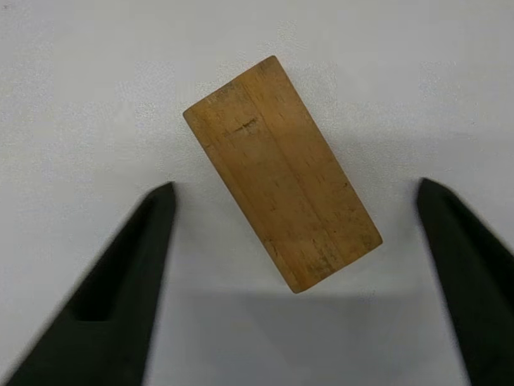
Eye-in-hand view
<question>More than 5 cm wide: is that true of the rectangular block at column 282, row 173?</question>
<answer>No.</answer>
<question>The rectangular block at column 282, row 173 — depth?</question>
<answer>5.0 in.</answer>
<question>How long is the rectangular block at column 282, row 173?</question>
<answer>2.7 in.</answer>
